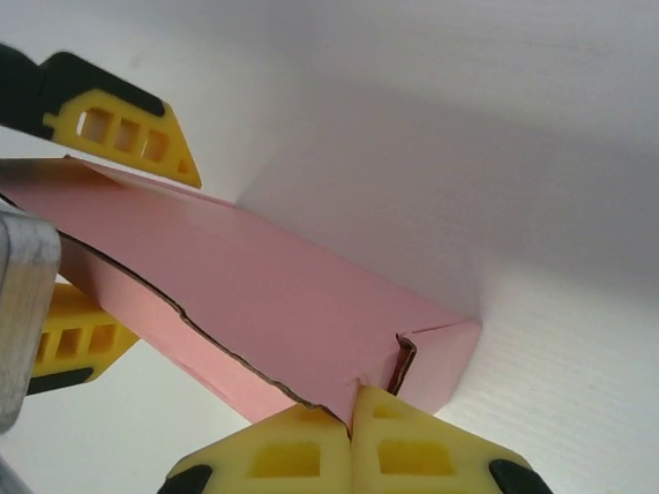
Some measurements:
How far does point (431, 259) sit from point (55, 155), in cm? 30.7cm.
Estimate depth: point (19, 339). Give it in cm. 8.9cm.
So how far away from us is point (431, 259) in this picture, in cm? 20.5cm.
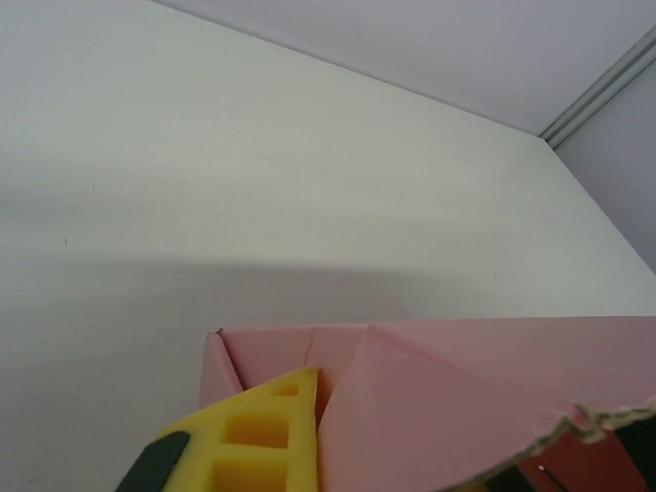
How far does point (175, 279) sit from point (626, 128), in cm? 65.6cm.
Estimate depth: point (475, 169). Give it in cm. 43.3cm.
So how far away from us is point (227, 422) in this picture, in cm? 6.9cm.
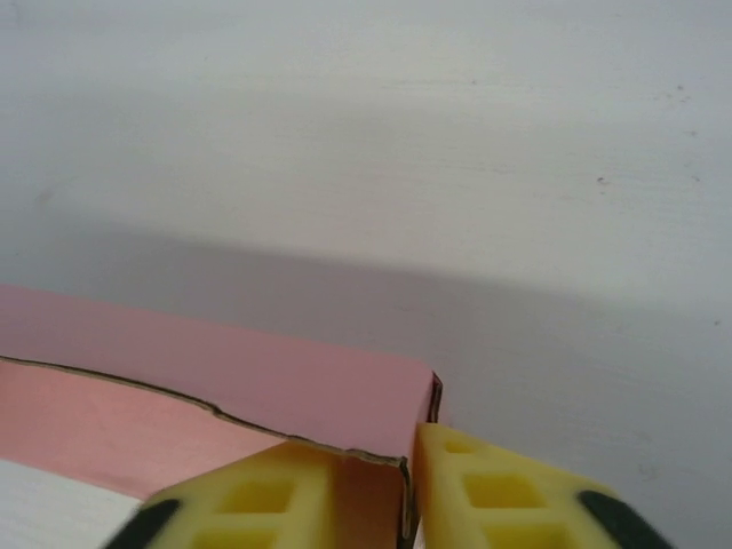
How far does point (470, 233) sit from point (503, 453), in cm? 16.0cm.
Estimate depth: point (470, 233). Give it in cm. 22.6cm.
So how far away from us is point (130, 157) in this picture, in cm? 28.9cm.
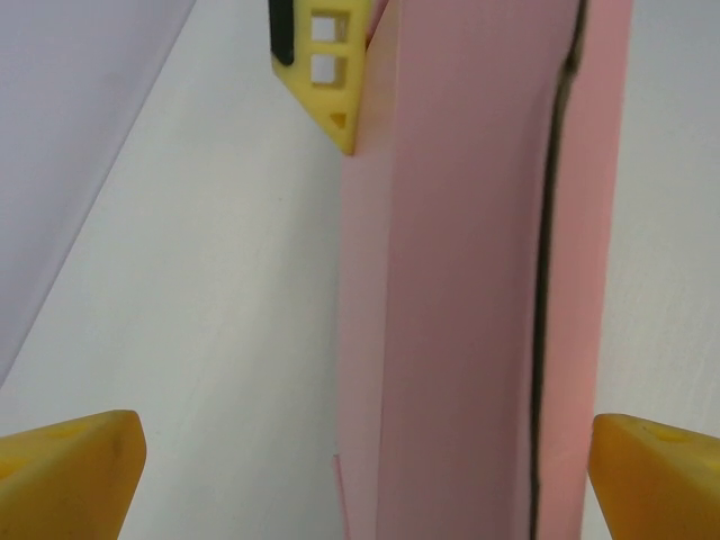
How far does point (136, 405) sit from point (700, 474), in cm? 36.3cm.
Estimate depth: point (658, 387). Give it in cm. 17.7cm.
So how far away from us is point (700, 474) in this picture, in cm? 6.5cm.
